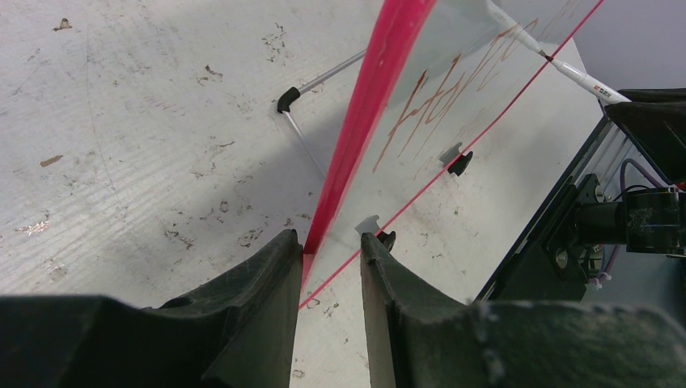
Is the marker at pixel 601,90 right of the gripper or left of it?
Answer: Right, as far as I can tell.
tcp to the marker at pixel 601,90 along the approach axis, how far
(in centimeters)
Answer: Looks like 17.3 cm.
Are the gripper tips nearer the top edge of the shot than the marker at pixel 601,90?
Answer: No.
